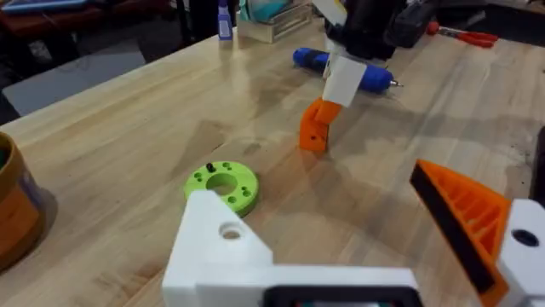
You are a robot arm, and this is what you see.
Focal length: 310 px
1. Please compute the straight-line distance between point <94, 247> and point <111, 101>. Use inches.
12.3 inches
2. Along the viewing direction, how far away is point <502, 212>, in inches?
4.6 inches
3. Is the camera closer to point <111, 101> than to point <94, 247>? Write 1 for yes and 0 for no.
0
